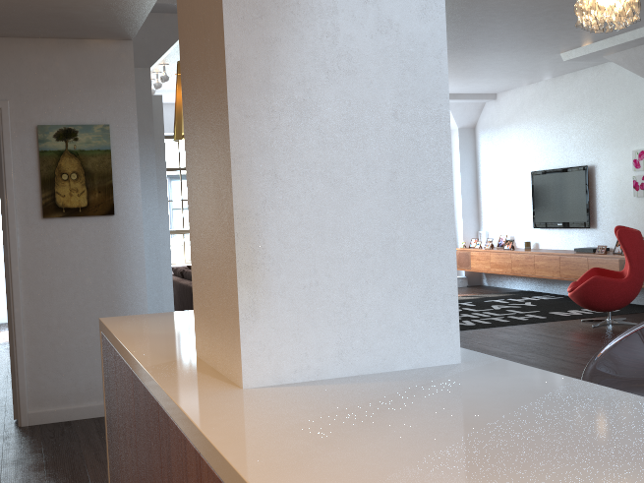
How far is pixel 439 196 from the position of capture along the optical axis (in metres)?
2.30

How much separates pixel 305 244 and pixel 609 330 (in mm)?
7006

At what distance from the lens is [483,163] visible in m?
13.8

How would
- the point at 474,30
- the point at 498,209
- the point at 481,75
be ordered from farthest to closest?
the point at 498,209 → the point at 481,75 → the point at 474,30

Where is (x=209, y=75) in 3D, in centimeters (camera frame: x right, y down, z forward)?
(-29, -43, 229)

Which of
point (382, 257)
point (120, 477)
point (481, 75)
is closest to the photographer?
point (382, 257)

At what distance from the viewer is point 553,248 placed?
39.8 feet

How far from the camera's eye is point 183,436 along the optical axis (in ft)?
6.40

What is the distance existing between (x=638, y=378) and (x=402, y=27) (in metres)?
1.11

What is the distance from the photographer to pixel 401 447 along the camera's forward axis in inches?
60.5

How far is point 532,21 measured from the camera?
26.7 ft

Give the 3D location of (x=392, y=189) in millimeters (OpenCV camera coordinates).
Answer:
(184, -135, 2259)

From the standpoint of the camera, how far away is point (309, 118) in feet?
7.16

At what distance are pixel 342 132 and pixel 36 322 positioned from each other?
406 cm

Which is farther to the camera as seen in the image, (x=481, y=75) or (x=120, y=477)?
(x=481, y=75)

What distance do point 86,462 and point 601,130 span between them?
27.3 feet

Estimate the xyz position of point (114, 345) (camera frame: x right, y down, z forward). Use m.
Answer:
(-0.78, 0.39, 3.32)

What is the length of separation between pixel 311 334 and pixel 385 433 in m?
0.59

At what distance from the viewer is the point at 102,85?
19.1 ft

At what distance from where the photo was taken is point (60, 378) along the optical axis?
5.77 m

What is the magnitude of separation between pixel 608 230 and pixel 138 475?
9195 mm

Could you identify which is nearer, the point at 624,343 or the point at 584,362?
the point at 624,343

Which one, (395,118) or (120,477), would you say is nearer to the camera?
(395,118)
